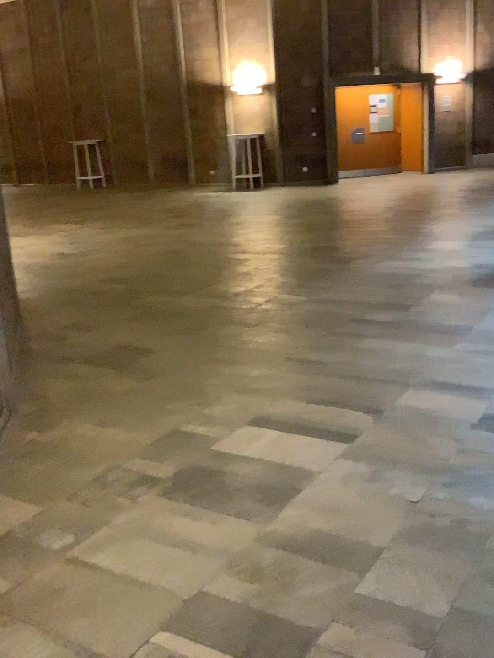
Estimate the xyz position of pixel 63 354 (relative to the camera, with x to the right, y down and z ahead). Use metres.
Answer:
(-1.23, 0.17, 4.96)

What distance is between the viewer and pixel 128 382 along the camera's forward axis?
4424 millimetres

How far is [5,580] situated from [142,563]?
0.47 m

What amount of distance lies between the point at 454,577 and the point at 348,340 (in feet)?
8.54

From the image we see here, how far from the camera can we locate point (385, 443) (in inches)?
133

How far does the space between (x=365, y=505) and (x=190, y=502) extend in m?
0.71

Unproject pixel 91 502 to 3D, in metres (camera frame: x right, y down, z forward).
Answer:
(-0.64, 0.71, 3.07)

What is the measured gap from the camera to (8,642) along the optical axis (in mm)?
2267

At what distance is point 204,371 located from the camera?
4527mm

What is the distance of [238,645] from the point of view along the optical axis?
2.17 meters

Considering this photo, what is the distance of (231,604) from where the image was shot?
7.72ft

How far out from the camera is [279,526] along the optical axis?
2.78 m

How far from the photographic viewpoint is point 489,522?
2680 millimetres

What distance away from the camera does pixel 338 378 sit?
168 inches

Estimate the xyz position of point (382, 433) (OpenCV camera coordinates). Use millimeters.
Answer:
(651, 501, 3497)
